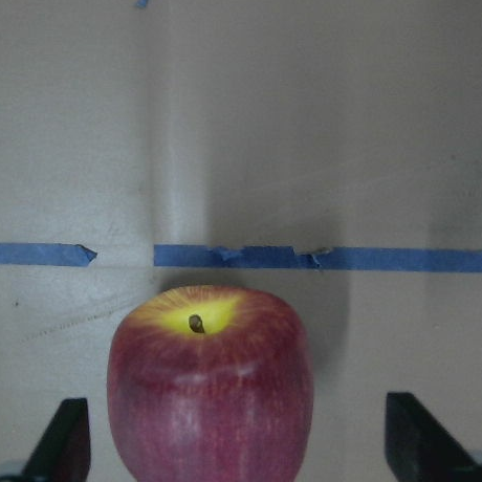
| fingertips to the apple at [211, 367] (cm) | 2.1 |
